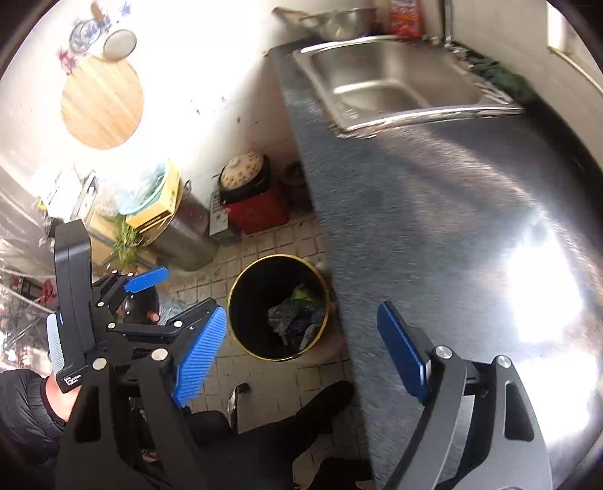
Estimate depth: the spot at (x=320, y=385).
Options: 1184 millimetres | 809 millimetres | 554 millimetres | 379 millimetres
809 millimetres

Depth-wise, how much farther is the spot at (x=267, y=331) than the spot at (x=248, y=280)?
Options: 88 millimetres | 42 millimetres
88 millimetres

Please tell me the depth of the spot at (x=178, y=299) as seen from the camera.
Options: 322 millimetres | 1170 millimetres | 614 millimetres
1170 millimetres

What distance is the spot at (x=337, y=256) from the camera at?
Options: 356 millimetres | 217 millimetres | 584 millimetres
217 millimetres

